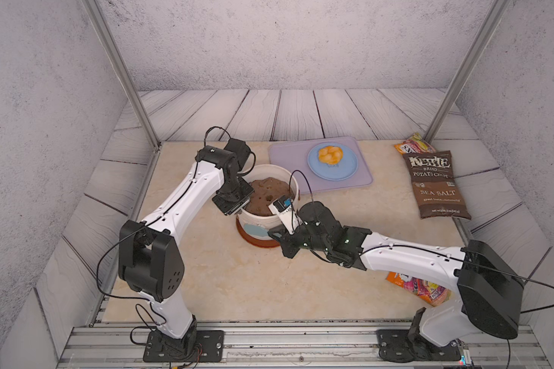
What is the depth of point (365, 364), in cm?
72.1
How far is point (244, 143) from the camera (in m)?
0.72
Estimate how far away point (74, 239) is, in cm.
76.8
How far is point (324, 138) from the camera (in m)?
1.26
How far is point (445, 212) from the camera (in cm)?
98.1
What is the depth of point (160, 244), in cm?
44.8
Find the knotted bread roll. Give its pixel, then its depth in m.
(329, 154), 1.138 m
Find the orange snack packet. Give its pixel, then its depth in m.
(415, 144), 1.173 m
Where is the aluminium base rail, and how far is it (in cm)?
(248, 344), 76.0 cm
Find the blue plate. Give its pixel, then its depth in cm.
(329, 161), 113.2 cm
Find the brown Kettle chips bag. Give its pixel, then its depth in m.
(436, 195), 1.028 m
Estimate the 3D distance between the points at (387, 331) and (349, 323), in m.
0.10
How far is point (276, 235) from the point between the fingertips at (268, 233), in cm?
2.5
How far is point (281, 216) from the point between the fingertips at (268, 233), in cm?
10.8
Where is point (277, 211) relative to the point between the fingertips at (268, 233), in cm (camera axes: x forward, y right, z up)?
-8.2, 2.6, 7.4
